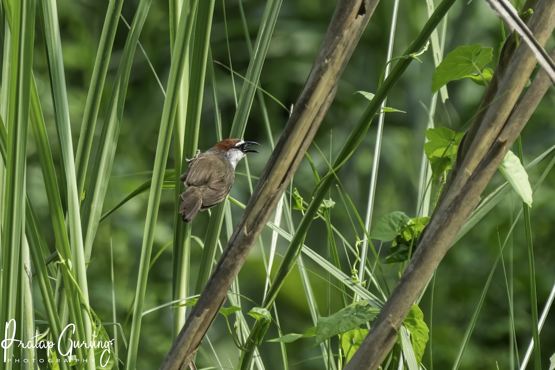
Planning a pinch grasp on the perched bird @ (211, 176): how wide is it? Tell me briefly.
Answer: Approximately 0.053 m.
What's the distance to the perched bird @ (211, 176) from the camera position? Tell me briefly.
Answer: Roughly 0.852 m.
